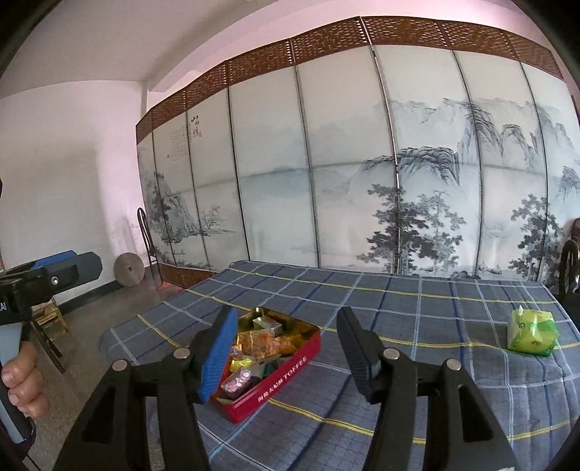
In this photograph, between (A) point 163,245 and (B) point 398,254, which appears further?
(A) point 163,245

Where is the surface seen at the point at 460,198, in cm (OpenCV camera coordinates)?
(89.5, -26.7, 85.8)

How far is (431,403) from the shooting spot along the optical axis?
58 millimetres

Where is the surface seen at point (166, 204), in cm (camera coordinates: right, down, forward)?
(-114.8, -44.0, 189.8)

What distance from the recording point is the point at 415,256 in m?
1.04

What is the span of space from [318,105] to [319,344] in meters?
1.21

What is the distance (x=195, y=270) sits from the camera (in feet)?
6.47

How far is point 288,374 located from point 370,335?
0.29 m

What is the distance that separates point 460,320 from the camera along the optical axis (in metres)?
0.39

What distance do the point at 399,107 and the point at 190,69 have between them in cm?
295.3

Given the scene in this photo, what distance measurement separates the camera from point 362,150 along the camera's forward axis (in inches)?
40.43

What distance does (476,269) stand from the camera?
91.4 cm

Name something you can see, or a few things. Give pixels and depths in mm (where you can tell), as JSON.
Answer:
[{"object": "red tin", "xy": [275, 380], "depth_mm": 307}, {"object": "green packet", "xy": [531, 335]}]

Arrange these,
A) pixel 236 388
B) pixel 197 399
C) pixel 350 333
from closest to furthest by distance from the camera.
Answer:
pixel 197 399 → pixel 350 333 → pixel 236 388

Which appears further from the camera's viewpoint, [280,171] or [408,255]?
[280,171]

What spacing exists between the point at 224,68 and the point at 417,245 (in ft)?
5.79

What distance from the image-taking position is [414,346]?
364mm

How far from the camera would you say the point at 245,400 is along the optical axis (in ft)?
0.85
